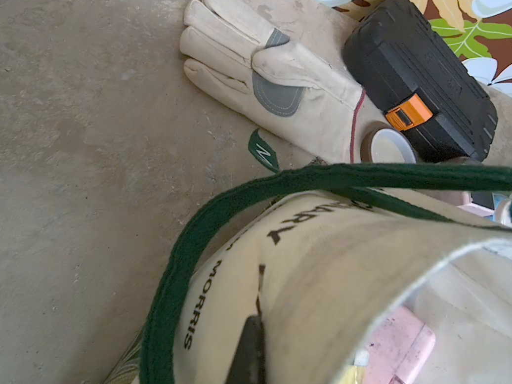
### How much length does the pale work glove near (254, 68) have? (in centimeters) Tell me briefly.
Measured along its longest side, the pale work glove near (254, 68) is about 24.5 cm.

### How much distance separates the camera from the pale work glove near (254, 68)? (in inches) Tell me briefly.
The distance between the lens and the pale work glove near (254, 68) is 15.0 in.

